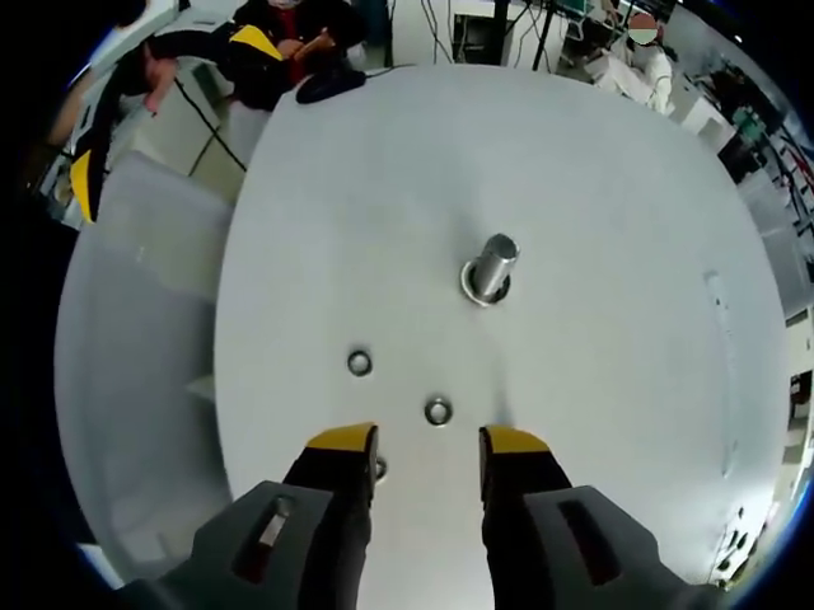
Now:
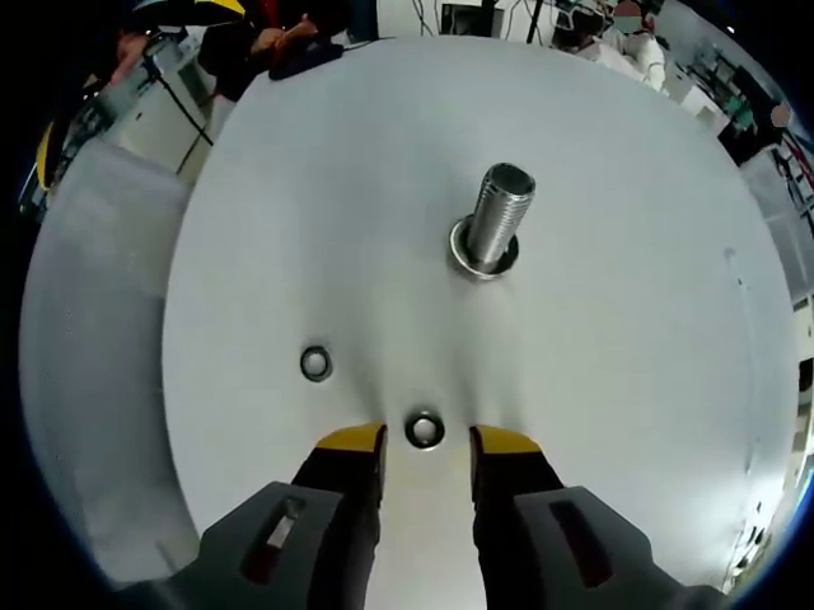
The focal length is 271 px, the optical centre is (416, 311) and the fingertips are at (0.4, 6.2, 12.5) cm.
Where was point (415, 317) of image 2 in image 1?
[433, 332]
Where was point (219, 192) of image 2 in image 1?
[261, 217]
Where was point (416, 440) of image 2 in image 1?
[432, 418]
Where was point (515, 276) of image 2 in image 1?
[508, 302]
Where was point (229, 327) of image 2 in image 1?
[281, 333]
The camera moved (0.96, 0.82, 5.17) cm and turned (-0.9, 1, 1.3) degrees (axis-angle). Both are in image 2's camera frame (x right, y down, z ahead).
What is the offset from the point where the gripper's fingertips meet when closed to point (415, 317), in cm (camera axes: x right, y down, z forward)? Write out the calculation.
In image 1: (433, 332)
Lens distortion: small
Without the rotation = (433, 332) rotated by (0.9, -1, -1.3) degrees = (429, 327)
Parallax in x = 429 - 415 = 14 px
Pixels from centre = 429 - 416 = 13 px
Depth = (focal length * move right - pixels from centre * move ahead) / parallax = (271 * 0.96 - 13 * 5.17) / 14 = (260.16 - 67.21) / 14 = 192.95 / 14 = 13.8 cm
Right of the camera = (x - centre x) * depth / focal length = (415 - 416) * 13.8 / 271 = -0.1 cm
Down from the camera = (y - centre y) * depth / focal length = (317 - 311) * 13.8 / 271 = 0.3 cm
From the fingertips = (right, down, depth) - fingertips = (-0.1, 0.3, 13.8) - (0.4, 6.2, 12.5) = (-0.5, -5.9, 1.3) cm
Is that point where the fingertips would close? no
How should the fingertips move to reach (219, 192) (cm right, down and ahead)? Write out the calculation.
In image 1: (261, 217)
Lens distortion: too large to triangulate
Depth by eye: about 17.1 cm
Right of the camera: about -17.1 cm
Down from the camera: about -10.4 cm
From the fingertips = (right, down, depth) - fingertips = (-17.1, -10.4, 17.1) - (0.4, 6.2, 12.5) = (-17.5, -16.6, 4.6) cm
Is that point where the fingertips would close? no
